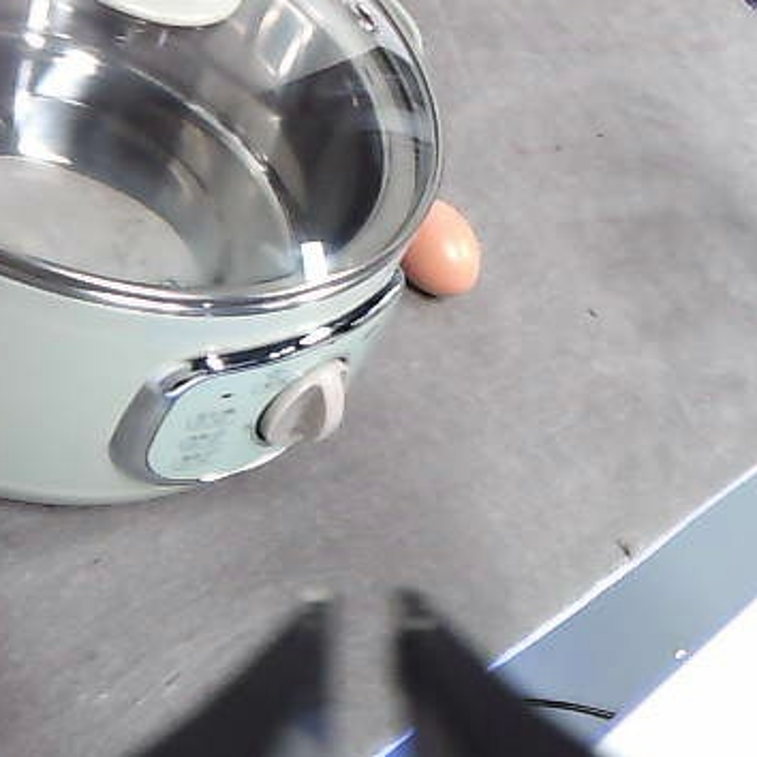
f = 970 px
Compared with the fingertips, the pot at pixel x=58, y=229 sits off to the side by 0.135 m left.
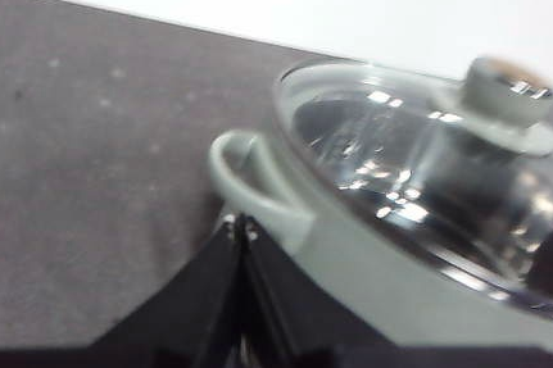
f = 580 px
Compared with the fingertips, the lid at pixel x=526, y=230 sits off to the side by 0.193 m right.
